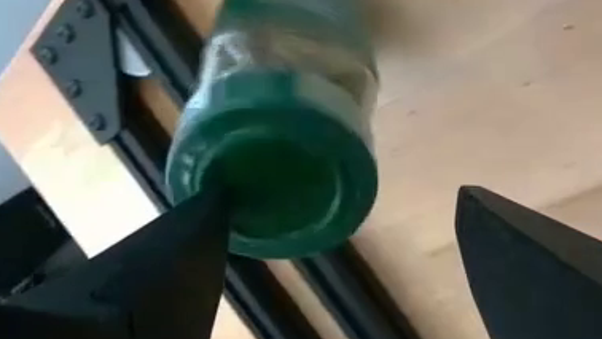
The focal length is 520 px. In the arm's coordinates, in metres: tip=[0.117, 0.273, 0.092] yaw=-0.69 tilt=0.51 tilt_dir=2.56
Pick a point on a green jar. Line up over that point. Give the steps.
Green jar: at (273, 131)
Going straight down, the gripper lands at: (327, 209)
Error right in the picture ≈ -0.010 m
Error up in the picture ≈ 0.019 m
Picture right, in the arm's axes = (cos(yaw), sin(yaw)) = (cos(-0.69), sin(-0.69)) = (0.771, -0.637)
Picture up, in the arm's axes = (-sin(yaw), cos(yaw)) = (0.637, 0.771)
Move = error right × picture right + error up × picture up = -0.010 × (0.771, -0.637) + 0.019 × (0.637, 0.771) = (0.004, 0.021) m
Target = tip + move = (0.117, 0.273) + (0.004, 0.021) = (0.121, 0.294) m
Distance to move = √(0.004² + 0.021²) = 0.021 m
Lined up already (within 0.02 m)? 0.021 ≥ 0.02, so no
